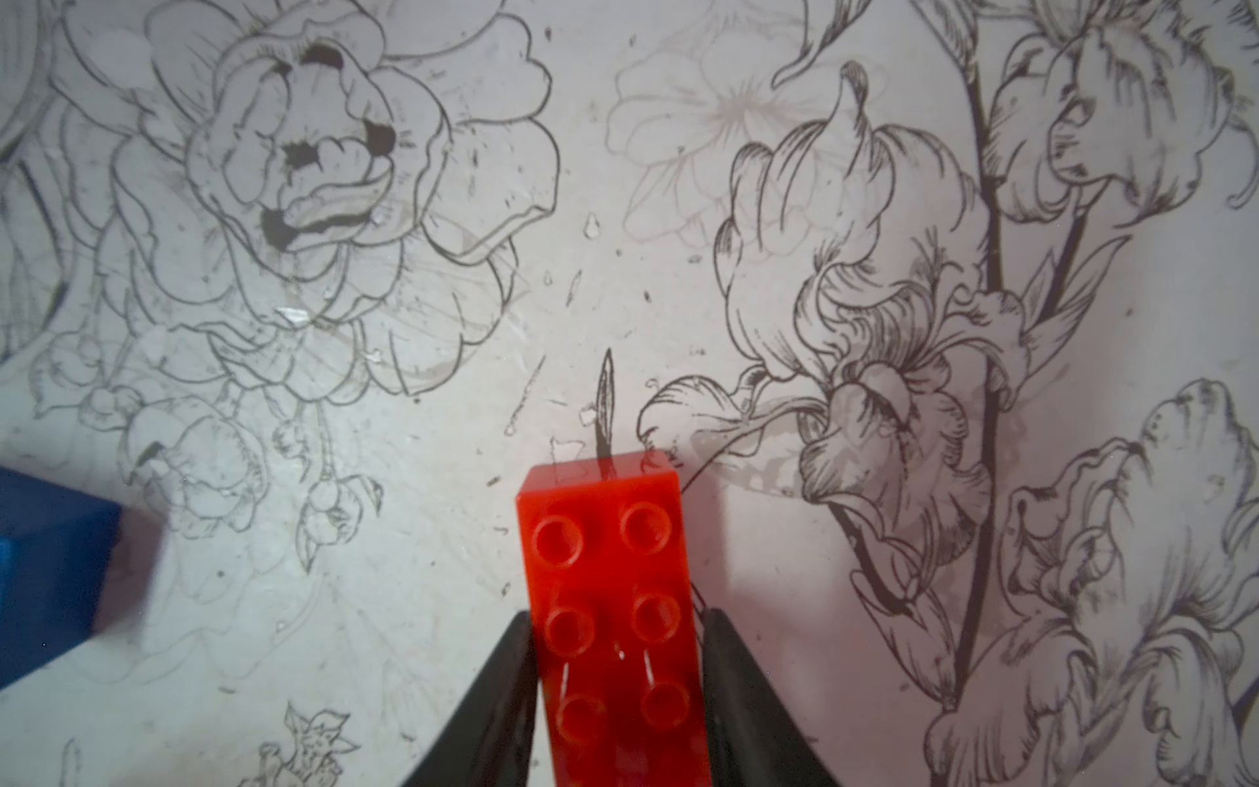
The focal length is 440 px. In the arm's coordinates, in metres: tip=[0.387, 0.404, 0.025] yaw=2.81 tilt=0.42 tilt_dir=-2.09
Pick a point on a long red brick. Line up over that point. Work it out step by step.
Long red brick: pixel (606, 578)
Spot straight below the gripper: (622, 637)
Gap right in the picture ≈ -0.004 m
Gap up in the picture ≈ 0.017 m
Picture right, in the arm's axes = (cos(yaw), sin(yaw)) = (cos(2.81), sin(2.81)) = (-0.946, 0.326)
Picture up, in the arm's axes = (-sin(yaw), cos(yaw)) = (-0.326, -0.946)
Move = gap right × picture right + gap up × picture up = -0.004 × (-0.946, 0.326) + 0.017 × (-0.326, -0.946) = (-0.002, -0.017) m
Goal = tip + move = (0.387, 0.404) + (-0.002, -0.017) = (0.385, 0.387) m
Distance to move = √((-0.002)² + (-0.017)²) = 0.017 m
Lined up before the move (within 0.02 m)? 0.017 < 0.02, so yes
